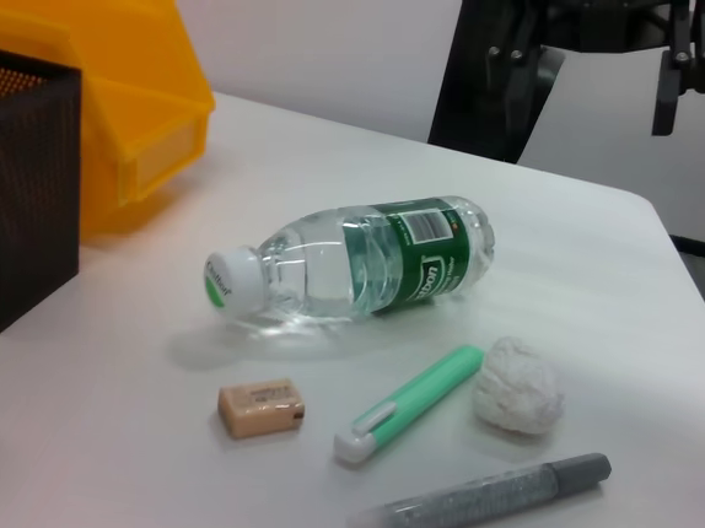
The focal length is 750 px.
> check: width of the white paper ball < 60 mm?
yes
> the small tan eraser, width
Something like 22 mm.
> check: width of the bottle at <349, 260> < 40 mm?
no
